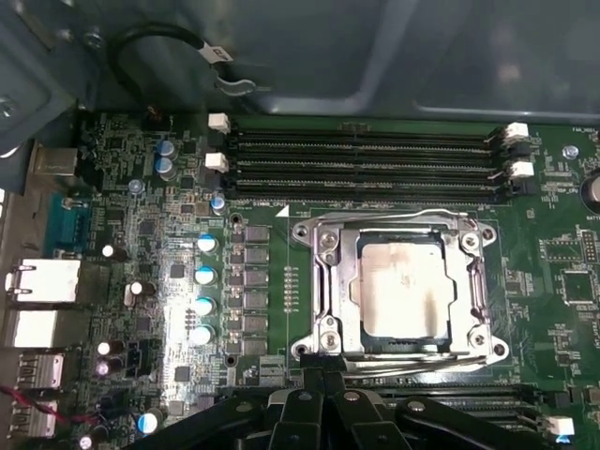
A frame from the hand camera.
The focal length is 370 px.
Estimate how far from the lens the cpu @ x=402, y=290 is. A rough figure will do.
The estimated depth of the cpu @ x=402, y=290 from the camera is 17 centimeters.

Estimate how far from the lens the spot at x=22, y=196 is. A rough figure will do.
The estimated depth of the spot at x=22, y=196 from the camera is 15 centimeters.

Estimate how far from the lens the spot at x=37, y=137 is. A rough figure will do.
The estimated depth of the spot at x=37, y=137 from the camera is 16 centimeters.

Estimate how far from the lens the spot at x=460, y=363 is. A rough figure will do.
The estimated depth of the spot at x=460, y=363 from the camera is 17 centimeters.

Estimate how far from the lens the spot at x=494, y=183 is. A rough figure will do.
The estimated depth of the spot at x=494, y=183 from the camera is 19 centimeters.

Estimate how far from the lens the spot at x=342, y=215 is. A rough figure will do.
The estimated depth of the spot at x=342, y=215 from the camera is 19 centimeters.

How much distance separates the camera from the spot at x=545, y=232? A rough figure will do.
The spot at x=545, y=232 is at a depth of 19 centimeters.

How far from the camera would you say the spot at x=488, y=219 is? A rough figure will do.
Along the camera's viewing axis, the spot at x=488, y=219 is 19 centimeters out.

